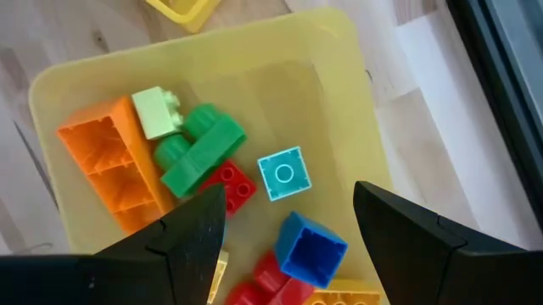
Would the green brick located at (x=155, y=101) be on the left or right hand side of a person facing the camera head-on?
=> right
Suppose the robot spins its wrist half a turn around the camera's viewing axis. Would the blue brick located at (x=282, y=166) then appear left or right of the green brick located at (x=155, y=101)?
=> left
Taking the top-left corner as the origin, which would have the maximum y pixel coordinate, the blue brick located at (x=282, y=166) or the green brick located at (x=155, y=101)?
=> the blue brick
